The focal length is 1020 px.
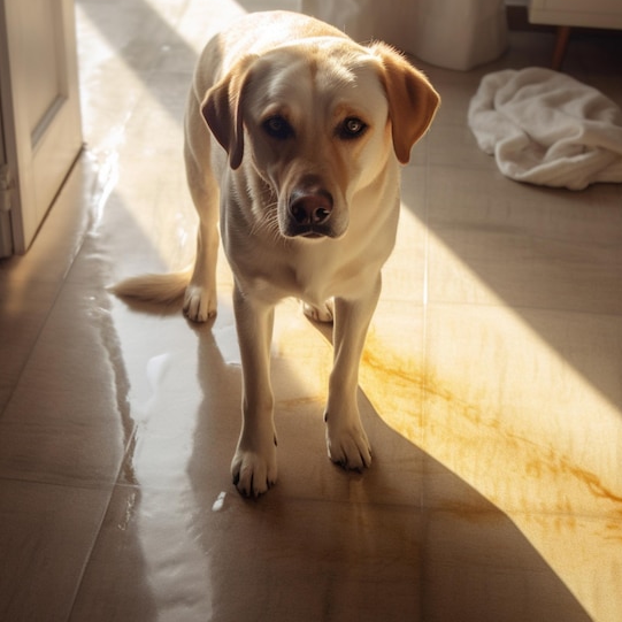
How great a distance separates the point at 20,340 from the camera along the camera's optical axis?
7.26ft

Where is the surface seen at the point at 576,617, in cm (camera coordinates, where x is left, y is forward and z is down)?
(-43, 166, 50)

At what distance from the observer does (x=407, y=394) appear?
2.11 m

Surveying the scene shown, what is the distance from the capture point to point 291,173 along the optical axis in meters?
1.49

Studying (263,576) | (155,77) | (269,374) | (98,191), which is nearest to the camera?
(263,576)

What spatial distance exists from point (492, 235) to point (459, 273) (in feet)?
0.65

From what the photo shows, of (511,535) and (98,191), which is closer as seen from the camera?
(511,535)

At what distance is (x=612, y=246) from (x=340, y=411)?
1.03 m

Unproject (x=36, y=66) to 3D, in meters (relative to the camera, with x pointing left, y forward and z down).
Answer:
(0.67, 2.48, -0.60)

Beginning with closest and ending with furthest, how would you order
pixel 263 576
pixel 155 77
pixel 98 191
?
1. pixel 263 576
2. pixel 98 191
3. pixel 155 77

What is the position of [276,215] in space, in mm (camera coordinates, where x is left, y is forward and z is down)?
(55, 1629, -153)

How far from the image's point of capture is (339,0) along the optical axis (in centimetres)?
332

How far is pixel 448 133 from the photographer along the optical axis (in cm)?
303

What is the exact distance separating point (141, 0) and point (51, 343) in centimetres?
197

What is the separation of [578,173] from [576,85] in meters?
0.47

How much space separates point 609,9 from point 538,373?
1.51 m

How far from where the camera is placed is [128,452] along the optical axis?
76.6 inches

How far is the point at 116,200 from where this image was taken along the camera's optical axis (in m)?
2.70

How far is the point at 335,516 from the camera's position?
183 centimetres

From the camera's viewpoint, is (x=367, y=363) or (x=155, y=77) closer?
(x=367, y=363)

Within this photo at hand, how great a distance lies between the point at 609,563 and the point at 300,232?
80 centimetres

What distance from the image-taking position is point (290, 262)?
1.68 meters

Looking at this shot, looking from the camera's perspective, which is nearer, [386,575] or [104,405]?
[386,575]
